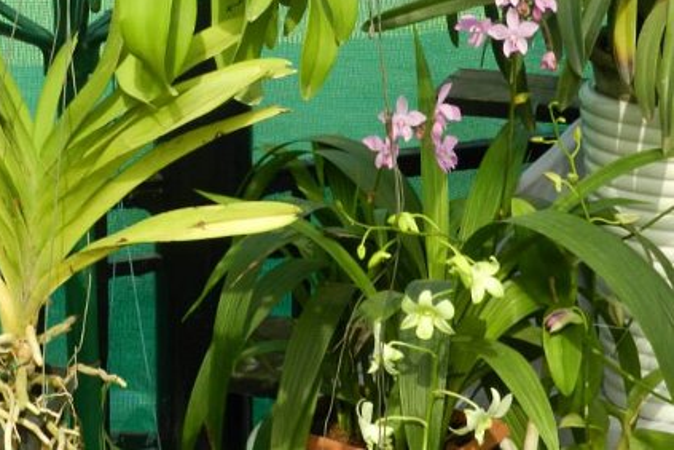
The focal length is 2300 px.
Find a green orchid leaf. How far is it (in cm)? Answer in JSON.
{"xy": [184, 230], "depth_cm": 187.7}
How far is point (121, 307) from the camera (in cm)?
273.8
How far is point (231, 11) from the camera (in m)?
1.920
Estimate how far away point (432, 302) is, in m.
2.104
